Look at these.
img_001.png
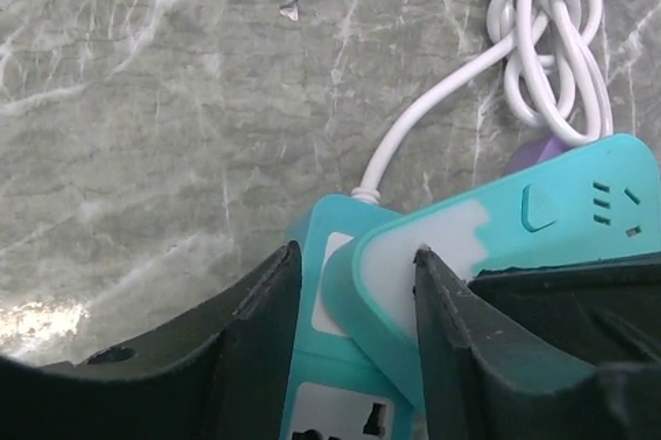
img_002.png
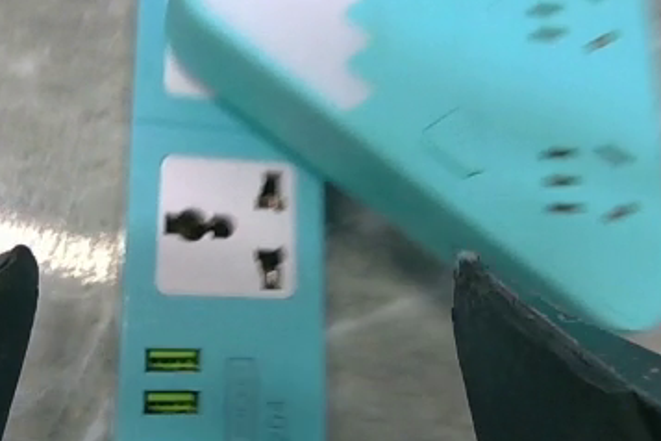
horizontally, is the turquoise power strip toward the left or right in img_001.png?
right

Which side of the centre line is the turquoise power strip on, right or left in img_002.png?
left

